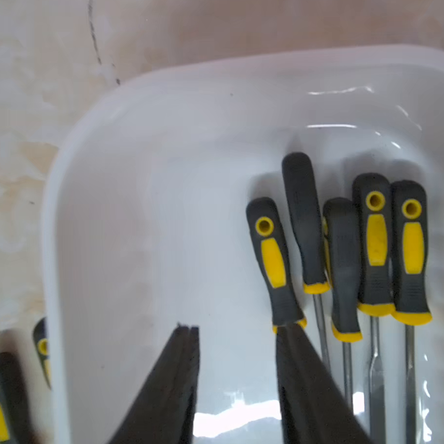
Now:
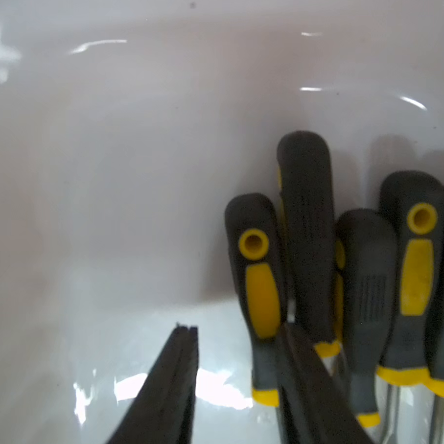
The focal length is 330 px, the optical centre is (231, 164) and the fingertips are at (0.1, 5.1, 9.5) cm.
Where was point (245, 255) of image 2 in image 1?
[260, 233]
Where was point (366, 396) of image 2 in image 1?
[353, 317]
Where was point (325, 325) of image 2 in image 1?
[321, 271]
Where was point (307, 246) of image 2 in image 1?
[300, 224]
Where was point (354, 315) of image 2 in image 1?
[339, 264]
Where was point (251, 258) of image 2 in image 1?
[264, 235]
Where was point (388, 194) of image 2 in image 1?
[355, 187]
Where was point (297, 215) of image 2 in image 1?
[293, 205]
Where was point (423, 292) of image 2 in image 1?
[382, 249]
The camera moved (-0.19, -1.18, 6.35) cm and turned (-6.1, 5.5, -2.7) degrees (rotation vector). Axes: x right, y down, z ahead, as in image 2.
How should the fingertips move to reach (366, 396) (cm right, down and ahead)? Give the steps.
Match in image 1: (353, 317)
Lens distortion: small
With the camera's turn undone = (353, 317) rotated by (6.1, -5.5, 2.7) degrees = (308, 277)
Disparity in y = 277 − 396 = -119 px
Pixels from centre = 277 − 164 = 113 px
Depth = (focal length × move down − pixels from centre × move ahead) ÷ disparity = (330 × (-1.18) − 113 × 6.35) ÷ (-119) = (-389.4 − 717.55) ÷ (-119) = -1106.95 ÷ (-119) = 9.3 cm
Right of the camera ≈ 3.8 cm
Down from the camera ≈ 6.1 cm
Offset = (right, down, depth) − fingertips = (3.8, 6.1, 9.3) − (0.1, 5.1, 9.5) = (3.7, 1.0, -0.2) cm
Would closing now pinch that exact spot? maybe
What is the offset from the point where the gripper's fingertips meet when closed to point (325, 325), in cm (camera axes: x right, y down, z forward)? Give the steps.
Match in image 1: (321, 271)
Lens distortion: small
With the camera's turn undone = (321, 271) rotated by (6.1, -5.5, 2.7) degrees = (282, 235)
Disparity in y = 235 − 325 = -90 px
Pixels from centre = 235 − 164 = 71 px
Depth = (focal length × move down − pixels from centre × move ahead) ÷ disparity = (330 × (-1.18) − 71 × 6.35) ÷ (-90) = (-389.4 − 450.85) ÷ (-90) = -840.25 ÷ (-90) = 9.3 cm
Right of the camera ≈ 2.7 cm
Down from the camera ≈ 4.2 cm
Offset = (right, down, depth) − fingertips = (2.7, 4.2, 9.3) − (0.1, 5.1, 9.5) = (2.6, -0.9, -0.2) cm
Would closing now pinch that exact spot? maybe
